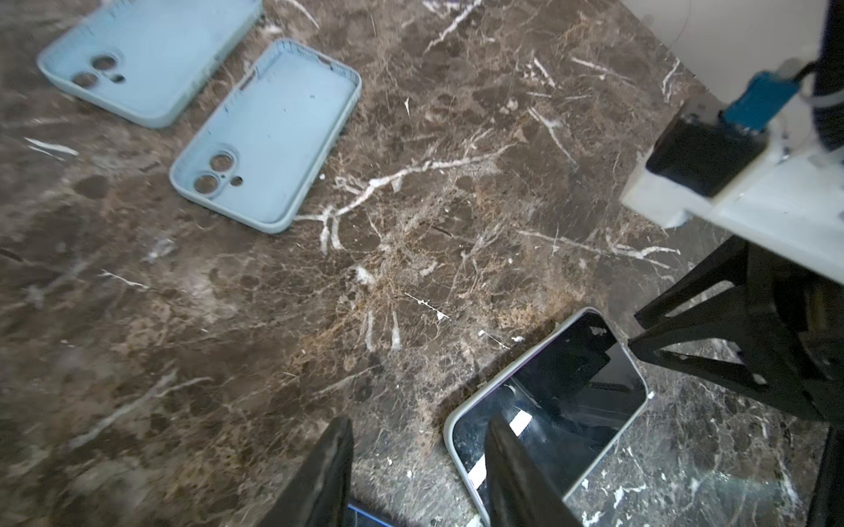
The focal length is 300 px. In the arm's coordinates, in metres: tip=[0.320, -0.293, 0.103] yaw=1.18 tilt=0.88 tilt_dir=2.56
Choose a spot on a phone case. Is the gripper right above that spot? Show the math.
Phone case: at (247, 167)
Spot straight below the gripper: (380, 416)
Gap right in the picture ≈ -0.098 m
Gap up in the picture ≈ 0.147 m
Picture right, in the arm's axes = (cos(yaw), sin(yaw)) = (cos(1.18), sin(1.18)) = (0.381, 0.925)
Picture up, in the arm's axes = (-sin(yaw), cos(yaw)) = (-0.925, 0.381)
Move = gap right · picture right + gap up · picture up = -0.098 · (0.381, 0.925) + 0.147 · (-0.925, 0.381) = (-0.173, -0.035) m
Target = tip + move = (0.320, -0.293) + (-0.173, -0.035) = (0.147, -0.328) m
Distance to move = √((-0.173)² + (-0.035)²) = 0.177 m
Lined up (within 0.02 m)? 0.177 ≥ 0.02, so no
